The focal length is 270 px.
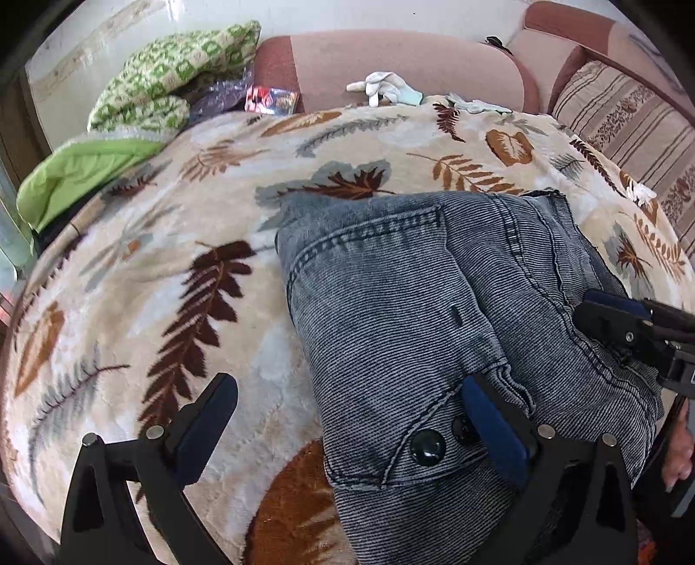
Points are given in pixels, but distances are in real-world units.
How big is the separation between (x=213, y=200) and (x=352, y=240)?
0.704 feet

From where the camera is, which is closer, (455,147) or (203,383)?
(203,383)

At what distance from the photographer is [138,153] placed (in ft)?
1.068

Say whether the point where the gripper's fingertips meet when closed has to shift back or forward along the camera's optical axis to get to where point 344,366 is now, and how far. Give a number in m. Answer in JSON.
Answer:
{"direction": "back", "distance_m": 0.027}

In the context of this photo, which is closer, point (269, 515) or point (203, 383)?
point (269, 515)

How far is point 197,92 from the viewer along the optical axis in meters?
0.429

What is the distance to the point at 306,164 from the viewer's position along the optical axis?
0.290 m

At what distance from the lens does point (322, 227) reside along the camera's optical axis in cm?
13.3

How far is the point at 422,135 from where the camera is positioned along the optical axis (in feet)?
1.093

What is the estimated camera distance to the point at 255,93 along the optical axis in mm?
429

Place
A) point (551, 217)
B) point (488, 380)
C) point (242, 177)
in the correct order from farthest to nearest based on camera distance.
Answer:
1. point (242, 177)
2. point (551, 217)
3. point (488, 380)

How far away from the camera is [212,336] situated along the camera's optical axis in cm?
15.6

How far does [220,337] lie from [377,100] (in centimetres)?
55.4

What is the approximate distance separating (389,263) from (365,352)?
0.142 ft

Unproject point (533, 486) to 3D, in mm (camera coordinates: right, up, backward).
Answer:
(49, -50, -44)

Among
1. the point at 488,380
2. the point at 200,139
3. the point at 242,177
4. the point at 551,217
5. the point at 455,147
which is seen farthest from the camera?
the point at 200,139

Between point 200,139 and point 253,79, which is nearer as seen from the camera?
point 200,139

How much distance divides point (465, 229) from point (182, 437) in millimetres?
152

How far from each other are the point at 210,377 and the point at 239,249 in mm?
106

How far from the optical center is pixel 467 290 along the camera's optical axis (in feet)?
0.373

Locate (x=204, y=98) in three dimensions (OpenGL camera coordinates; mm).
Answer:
(-334, 473, -427)

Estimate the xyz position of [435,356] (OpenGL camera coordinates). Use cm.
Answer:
(3.5, -2.3, -10.1)

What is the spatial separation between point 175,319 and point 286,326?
0.088 metres

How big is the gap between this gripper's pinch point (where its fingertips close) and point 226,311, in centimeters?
9.2

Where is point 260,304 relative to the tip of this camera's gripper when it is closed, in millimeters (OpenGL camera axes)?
(-56, 31, -39)

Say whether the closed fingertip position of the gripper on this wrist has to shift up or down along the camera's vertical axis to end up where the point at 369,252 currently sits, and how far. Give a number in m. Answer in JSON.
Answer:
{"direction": "up", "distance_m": 0.056}

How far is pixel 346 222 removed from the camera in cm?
13.0
